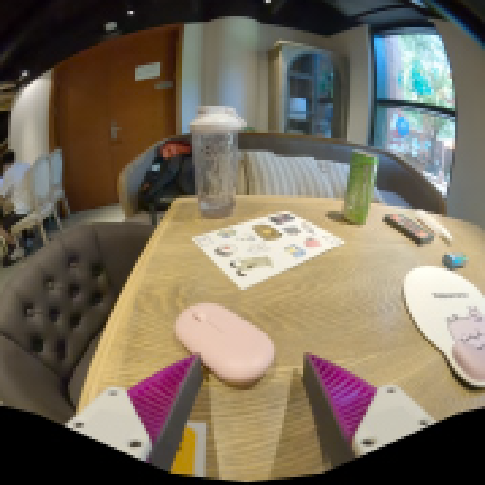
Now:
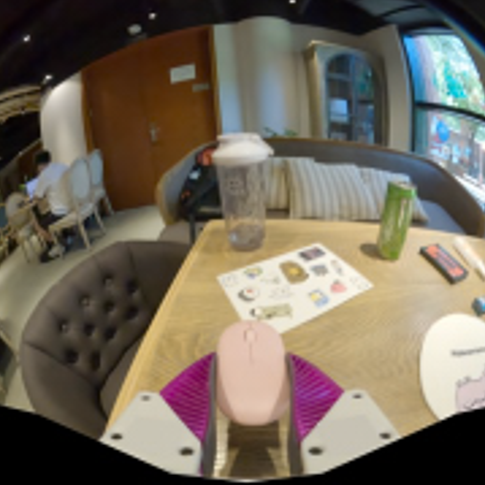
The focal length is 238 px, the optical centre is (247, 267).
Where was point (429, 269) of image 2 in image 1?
[395, 233]
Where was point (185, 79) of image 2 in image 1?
[149, 77]
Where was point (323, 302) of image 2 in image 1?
[300, 254]
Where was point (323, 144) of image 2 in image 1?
[283, 138]
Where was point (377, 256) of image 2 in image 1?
[344, 221]
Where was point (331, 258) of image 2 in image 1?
[301, 222]
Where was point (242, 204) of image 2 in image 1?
[215, 171]
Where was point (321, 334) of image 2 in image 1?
[304, 279]
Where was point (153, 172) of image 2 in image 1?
[111, 171]
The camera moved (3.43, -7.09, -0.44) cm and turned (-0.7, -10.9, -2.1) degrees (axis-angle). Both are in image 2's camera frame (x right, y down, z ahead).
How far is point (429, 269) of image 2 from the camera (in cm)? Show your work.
Match in image 1: (395, 233)
Lens distortion: too large to triangulate
Estimated depth ~ 36.9 cm
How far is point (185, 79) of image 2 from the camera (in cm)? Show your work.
Match in image 1: (149, 77)
Lens distortion: too large to triangulate
Estimated depth ~ 213.3 cm
